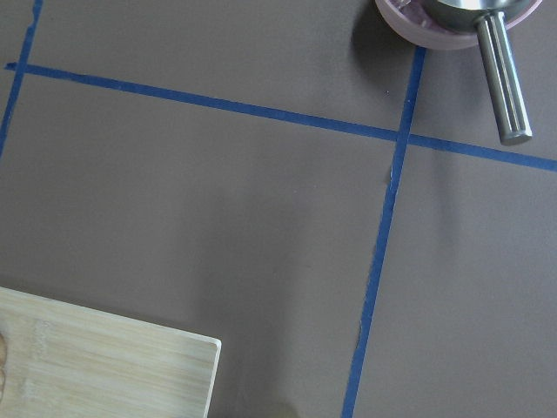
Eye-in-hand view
- How far does the camera sit from the spot at [68, 373]?
- 0.386 metres.
- How far does the camera sit from the spot at [10, 34]?
- 0.435 metres.
- How far does the camera sit from the spot at [164, 148]?
- 0.412 metres.
- How far does the camera sit from the spot at [394, 21]?
- 0.360 metres.
- How far does the camera sit from the spot at [206, 111]?
- 0.412 metres.
- How far does the camera sit from the spot at [24, 298]?
- 0.394 metres.
- What distance is the spot at [38, 53] from the camera at?
- 0.431 metres.
